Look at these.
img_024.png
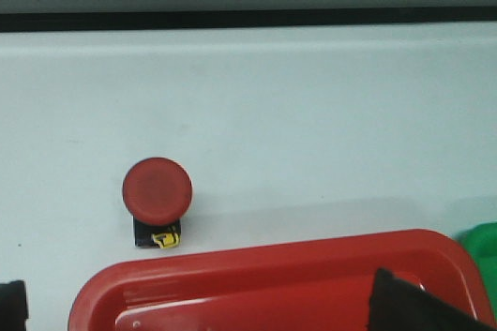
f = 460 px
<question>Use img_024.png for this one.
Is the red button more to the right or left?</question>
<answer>left</answer>
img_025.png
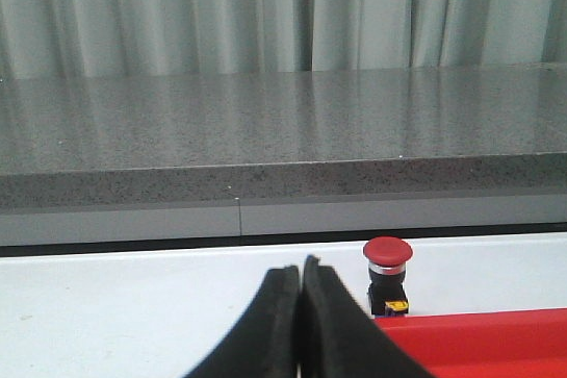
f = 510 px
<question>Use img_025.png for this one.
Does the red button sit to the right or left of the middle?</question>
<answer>right</answer>
